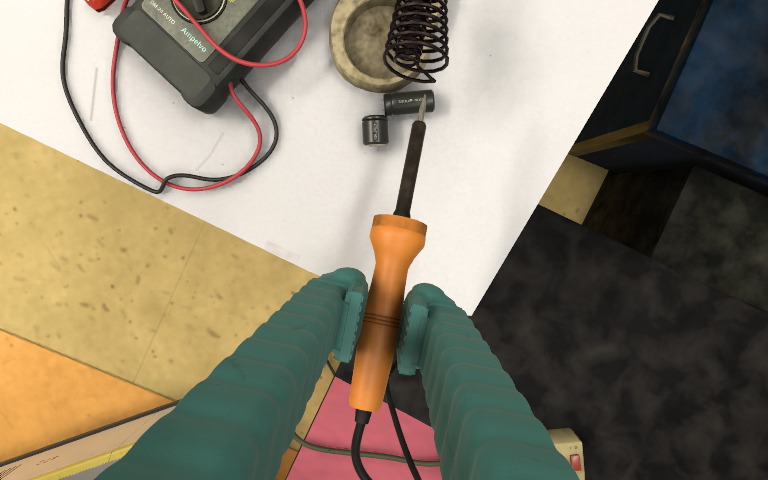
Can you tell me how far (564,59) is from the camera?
41.4 cm

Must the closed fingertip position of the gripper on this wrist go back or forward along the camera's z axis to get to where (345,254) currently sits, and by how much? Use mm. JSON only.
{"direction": "forward", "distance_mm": 128}

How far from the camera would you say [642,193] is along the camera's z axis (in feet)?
3.16

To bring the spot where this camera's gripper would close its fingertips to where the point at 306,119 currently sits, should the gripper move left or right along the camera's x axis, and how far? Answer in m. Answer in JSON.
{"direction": "left", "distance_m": 0.061}

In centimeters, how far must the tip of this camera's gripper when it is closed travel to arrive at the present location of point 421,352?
4.2

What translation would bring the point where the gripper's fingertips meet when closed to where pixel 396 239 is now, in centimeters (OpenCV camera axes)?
(0.8, -4.6, -0.3)

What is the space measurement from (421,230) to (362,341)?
72 mm

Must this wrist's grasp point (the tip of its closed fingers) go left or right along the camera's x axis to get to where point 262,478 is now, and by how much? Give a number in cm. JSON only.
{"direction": "left", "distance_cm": 2.7}

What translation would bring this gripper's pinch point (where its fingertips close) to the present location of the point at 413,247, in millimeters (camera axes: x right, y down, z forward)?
(18, -41, 2)

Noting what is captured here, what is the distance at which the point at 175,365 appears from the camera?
1.20 metres

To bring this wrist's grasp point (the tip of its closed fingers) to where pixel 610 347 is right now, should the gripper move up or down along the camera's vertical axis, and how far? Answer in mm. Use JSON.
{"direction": "down", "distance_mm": 98}

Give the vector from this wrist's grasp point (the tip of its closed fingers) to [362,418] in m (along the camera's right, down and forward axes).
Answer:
(-0.011, 0.055, -0.008)

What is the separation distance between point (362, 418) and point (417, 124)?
0.18m

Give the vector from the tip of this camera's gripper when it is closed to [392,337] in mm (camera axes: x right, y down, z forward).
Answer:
(6, 10, -4)

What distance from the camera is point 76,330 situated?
1200 millimetres

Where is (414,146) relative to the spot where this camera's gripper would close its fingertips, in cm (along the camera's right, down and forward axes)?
(2.0, -10.3, 1.8)

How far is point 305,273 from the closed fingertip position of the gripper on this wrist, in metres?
0.90

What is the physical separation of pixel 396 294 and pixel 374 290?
13mm

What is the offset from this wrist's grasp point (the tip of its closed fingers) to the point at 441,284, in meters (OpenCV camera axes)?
(0.049, -0.009, 0.129)

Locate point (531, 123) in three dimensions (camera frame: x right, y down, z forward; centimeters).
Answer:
(11.9, -9.4, 41.8)
